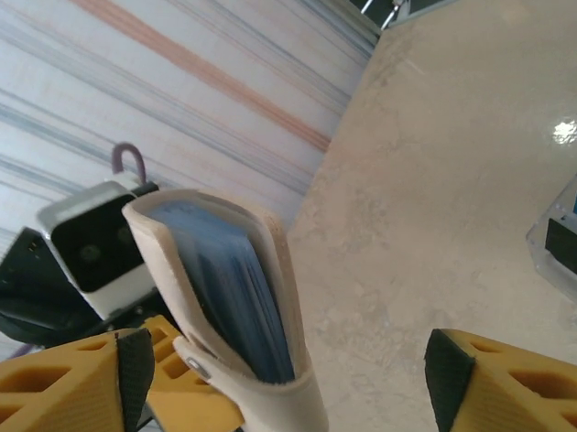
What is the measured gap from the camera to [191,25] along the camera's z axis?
2.117ft

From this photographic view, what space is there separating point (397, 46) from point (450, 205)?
0.391m

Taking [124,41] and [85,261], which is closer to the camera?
[85,261]

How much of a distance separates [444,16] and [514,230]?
16.14 inches

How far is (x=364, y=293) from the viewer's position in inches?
19.22

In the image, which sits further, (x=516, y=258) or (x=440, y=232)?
(x=440, y=232)

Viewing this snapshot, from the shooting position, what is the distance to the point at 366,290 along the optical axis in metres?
0.487

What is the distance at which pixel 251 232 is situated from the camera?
96 millimetres

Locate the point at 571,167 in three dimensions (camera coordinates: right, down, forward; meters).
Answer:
(0.260, -0.044, 0.330)

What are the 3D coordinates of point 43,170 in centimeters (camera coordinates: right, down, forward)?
(-41.7, -7.7, 60.5)

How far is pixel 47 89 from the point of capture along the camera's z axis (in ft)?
1.912

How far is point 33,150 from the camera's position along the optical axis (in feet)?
1.947

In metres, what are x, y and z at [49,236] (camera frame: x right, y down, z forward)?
(-0.104, 0.009, 0.155)

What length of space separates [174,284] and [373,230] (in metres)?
0.455

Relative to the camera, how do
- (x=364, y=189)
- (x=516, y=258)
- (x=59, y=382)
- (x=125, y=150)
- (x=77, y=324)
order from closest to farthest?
(x=59, y=382) < (x=77, y=324) < (x=516, y=258) < (x=364, y=189) < (x=125, y=150)

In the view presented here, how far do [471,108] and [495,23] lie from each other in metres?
0.132

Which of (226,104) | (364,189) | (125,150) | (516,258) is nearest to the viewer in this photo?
(516,258)

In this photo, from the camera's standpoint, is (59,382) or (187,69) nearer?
(59,382)

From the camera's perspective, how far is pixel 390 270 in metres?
0.465

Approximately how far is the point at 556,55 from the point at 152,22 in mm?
597

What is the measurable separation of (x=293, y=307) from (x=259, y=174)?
670mm

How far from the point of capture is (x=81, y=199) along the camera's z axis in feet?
0.559

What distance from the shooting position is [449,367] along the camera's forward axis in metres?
0.082
